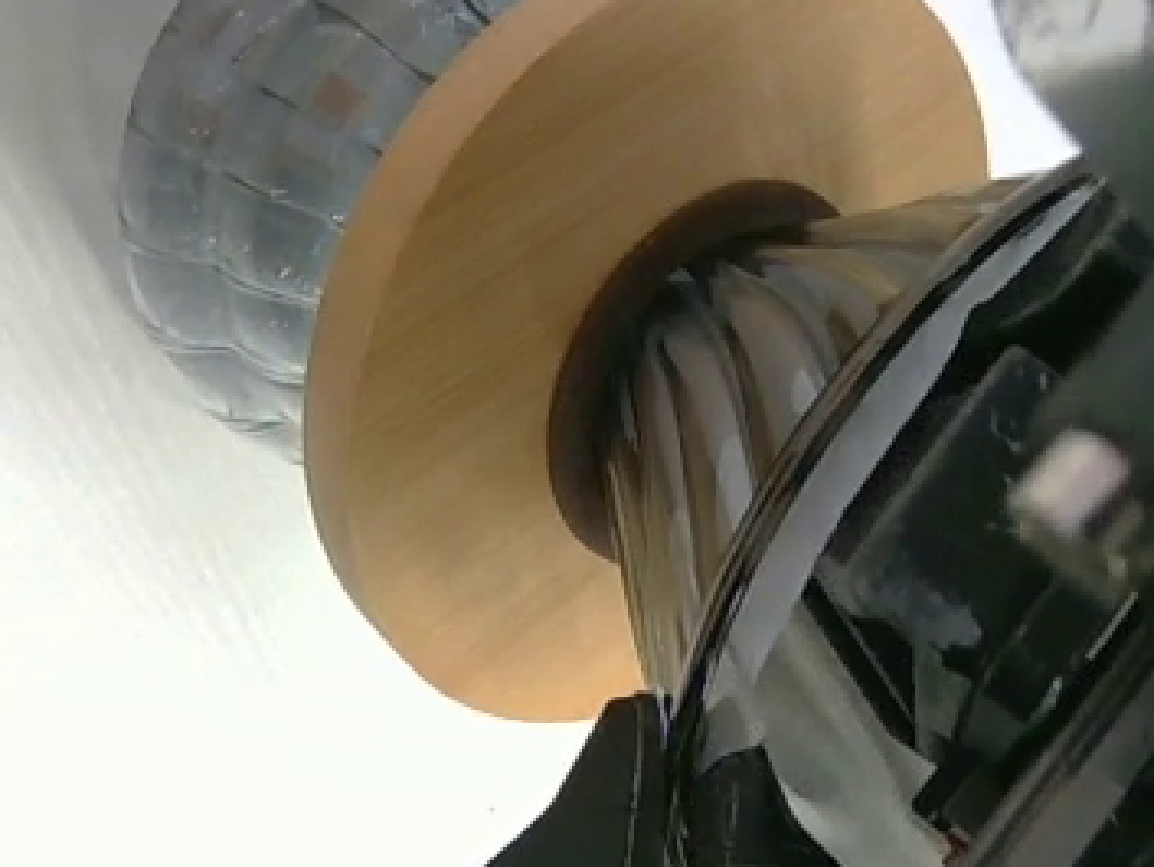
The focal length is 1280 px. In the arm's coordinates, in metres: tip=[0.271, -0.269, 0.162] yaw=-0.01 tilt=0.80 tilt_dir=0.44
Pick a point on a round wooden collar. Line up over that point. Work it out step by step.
Round wooden collar: pixel (694, 67)
Spot straight below the gripper: (475, 591)
Offset right in the image: about 0.037 m
Offset up in the image: about 0.064 m
Image right, in the arm's axes = (cos(yaw), sin(yaw)) = (cos(-0.01), sin(-0.01)) = (1.000, -0.010)
Image up, in the arm's axes = (-sin(yaw), cos(yaw)) = (0.010, 1.000)
Move = offset right * image right + offset up * image up = 0.037 * (1.000, -0.010) + 0.064 * (0.010, 1.000) = (0.038, 0.064) m
Target = tip + move = (0.271, -0.269) + (0.038, 0.064) = (0.309, -0.205) m
Distance to move = sqrt(0.038^2 + 0.064^2) = 0.074 m
Lined up before the move (within 0.02 m)? 0.074 >= 0.02, so no
